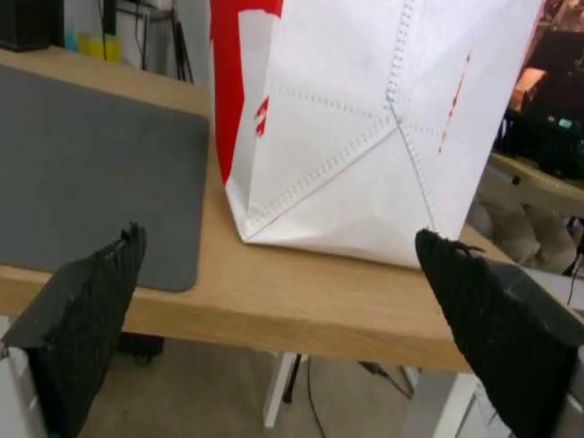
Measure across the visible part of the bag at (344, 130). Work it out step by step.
True size ≈ 22.8 cm
Opposite edges: (215, 130), (498, 130)
Size in the image = 498 - 215 = 283 px
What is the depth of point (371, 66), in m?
0.23
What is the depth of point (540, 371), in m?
0.08
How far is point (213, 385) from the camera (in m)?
1.15
